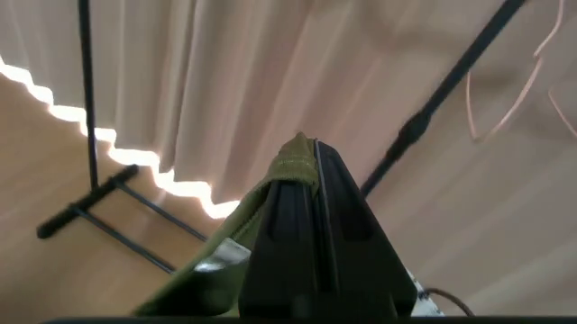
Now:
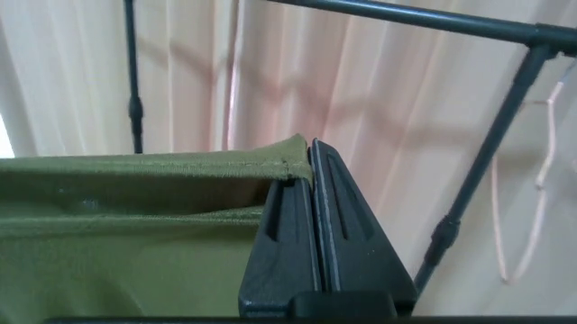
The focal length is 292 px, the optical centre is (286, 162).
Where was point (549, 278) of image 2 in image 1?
[472, 203]
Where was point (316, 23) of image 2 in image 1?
out of view
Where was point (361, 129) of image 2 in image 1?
[349, 23]
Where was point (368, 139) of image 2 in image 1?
[354, 38]
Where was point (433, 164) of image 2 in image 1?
[410, 77]
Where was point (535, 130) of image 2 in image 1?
[516, 59]
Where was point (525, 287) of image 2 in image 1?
[451, 209]
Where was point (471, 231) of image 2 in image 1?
[423, 152]
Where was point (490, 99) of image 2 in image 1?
[488, 15]
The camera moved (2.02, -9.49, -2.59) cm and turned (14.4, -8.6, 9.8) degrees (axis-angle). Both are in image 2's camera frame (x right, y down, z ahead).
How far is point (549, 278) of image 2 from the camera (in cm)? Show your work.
In image 1: (472, 203)
Lens distortion: too large to triangulate
Depth by eye ~ 78.7 cm
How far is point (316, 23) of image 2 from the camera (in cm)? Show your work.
In image 1: out of view, so can't triangulate
Depth by eye ~ 63.6 cm
